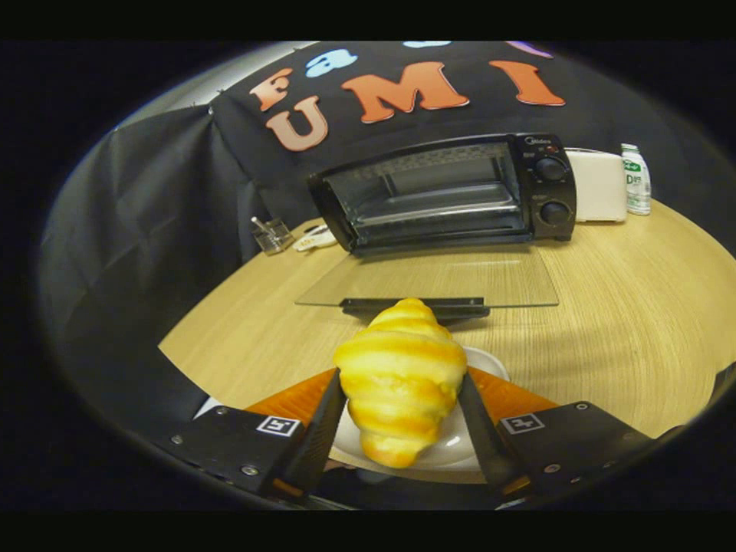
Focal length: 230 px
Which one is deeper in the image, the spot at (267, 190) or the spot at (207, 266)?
spot at (267, 190)
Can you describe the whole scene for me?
Seen through a wide fisheye lens, a two-fingered gripper with orange and black parts holds a yellow croissant-like item above a white plate on a light wood-grain table. Behind it sits a black toaster oven with its glass door open, with a white item and a white and green bottle to its right. Dark cloth hangs in the background, decorated with large colourful letters, including orange ones spelling UMI.
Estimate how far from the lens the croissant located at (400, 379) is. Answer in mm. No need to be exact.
103
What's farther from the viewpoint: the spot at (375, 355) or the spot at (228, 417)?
spot at (375, 355)
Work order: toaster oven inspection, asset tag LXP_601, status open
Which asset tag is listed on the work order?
LXP_601
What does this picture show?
A gripper holds a golden croissant-shaped item over a white plate, in front of an open black toaster oven on a wooden table.
